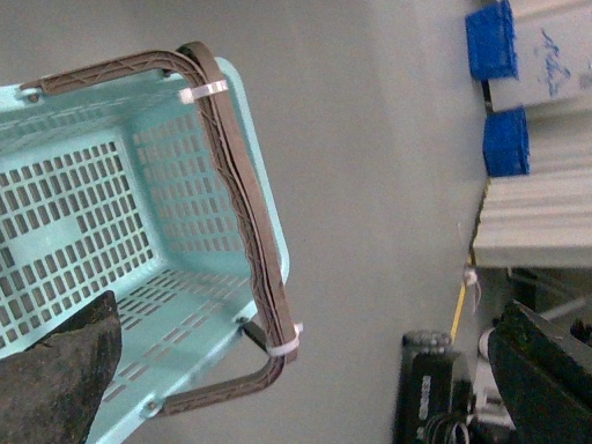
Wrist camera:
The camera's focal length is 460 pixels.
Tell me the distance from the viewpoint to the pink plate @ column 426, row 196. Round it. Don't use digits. No pink plate in this image.
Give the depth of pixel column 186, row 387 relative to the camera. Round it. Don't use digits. Forty-one centimetres.
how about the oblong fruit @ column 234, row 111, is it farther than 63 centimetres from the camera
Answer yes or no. Can't see any oblong fruit.
